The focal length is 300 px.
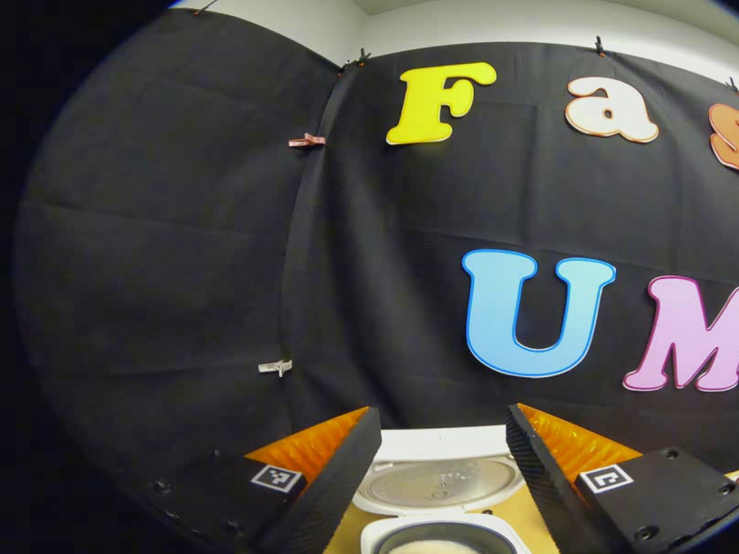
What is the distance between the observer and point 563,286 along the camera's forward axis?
0.481 meters

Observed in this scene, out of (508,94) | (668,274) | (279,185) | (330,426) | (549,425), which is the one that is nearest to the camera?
(549,425)

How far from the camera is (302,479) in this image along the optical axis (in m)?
0.075

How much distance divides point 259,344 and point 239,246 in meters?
0.292

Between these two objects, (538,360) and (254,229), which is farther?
(254,229)

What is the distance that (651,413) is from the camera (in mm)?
324

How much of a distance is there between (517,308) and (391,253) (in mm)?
316

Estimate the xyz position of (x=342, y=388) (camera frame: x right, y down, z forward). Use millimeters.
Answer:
(-87, 335, 731)

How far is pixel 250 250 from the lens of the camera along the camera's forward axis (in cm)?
70.8

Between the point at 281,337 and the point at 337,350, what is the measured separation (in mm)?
171

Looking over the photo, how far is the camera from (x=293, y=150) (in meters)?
0.759

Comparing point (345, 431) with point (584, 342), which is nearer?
point (345, 431)

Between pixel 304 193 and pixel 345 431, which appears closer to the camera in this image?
pixel 345 431

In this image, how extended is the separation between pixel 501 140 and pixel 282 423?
1042 mm

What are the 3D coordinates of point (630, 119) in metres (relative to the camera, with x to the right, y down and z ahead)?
(0.547, -0.419, 0.357)

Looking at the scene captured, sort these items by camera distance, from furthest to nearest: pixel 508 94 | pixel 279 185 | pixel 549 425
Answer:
1. pixel 279 185
2. pixel 508 94
3. pixel 549 425

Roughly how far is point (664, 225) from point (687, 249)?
0.080 m

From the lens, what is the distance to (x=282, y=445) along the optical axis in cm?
10.3

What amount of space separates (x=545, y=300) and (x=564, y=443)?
19.74 inches

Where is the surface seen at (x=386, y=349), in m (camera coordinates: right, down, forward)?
(0.035, 0.191, 0.661)

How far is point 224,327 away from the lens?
671mm

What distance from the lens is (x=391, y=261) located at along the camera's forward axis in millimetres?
675

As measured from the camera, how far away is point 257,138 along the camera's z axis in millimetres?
673
